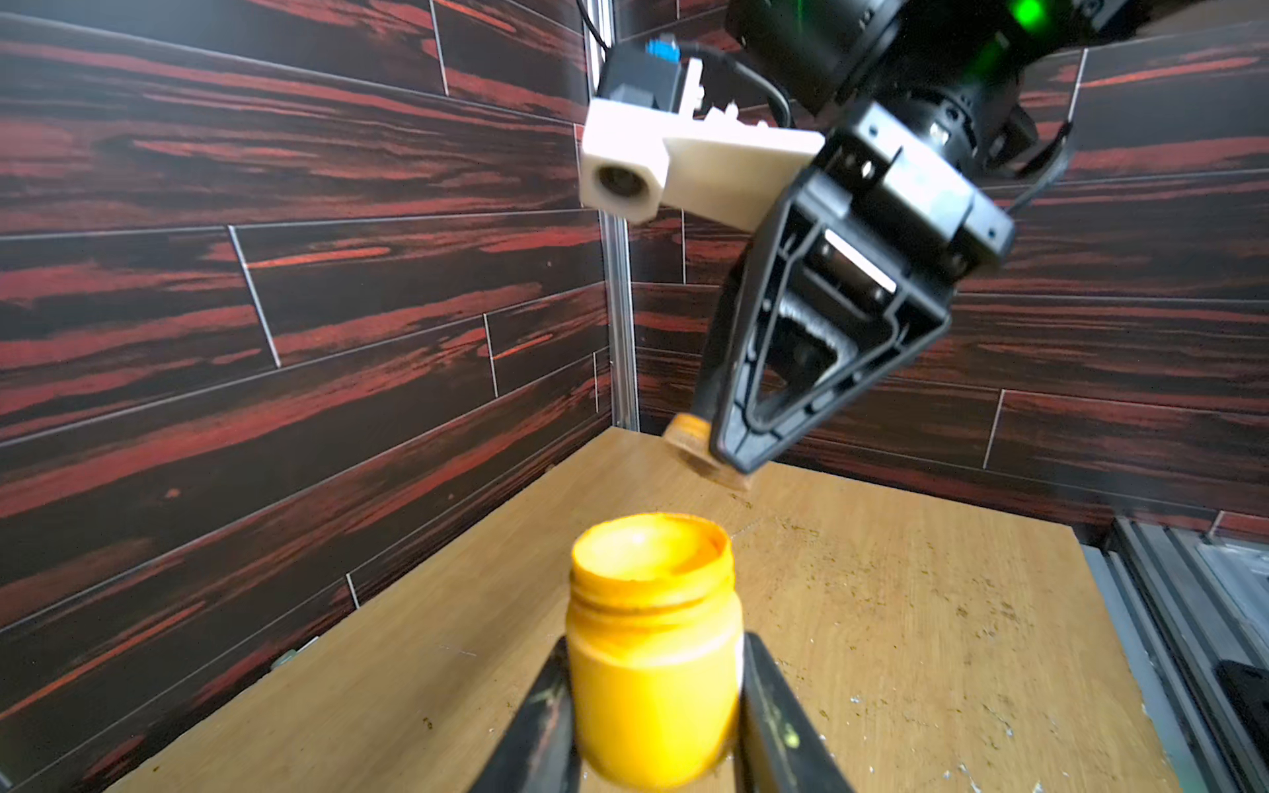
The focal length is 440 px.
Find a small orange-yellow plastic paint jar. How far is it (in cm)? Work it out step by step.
Position in the image: (654, 629)
Endpoints: (569, 660), (742, 642)
Size in the image = √((742 − 569)² + (660 − 642)²) = 174 px
Actual size ≈ 2.9 cm
Distance from the camera = focal length × actual size / size in the image = 440 × 2.9 / 174 = 7.3 cm
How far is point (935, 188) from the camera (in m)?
0.134
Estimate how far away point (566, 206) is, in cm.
67.2
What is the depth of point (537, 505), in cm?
63.9
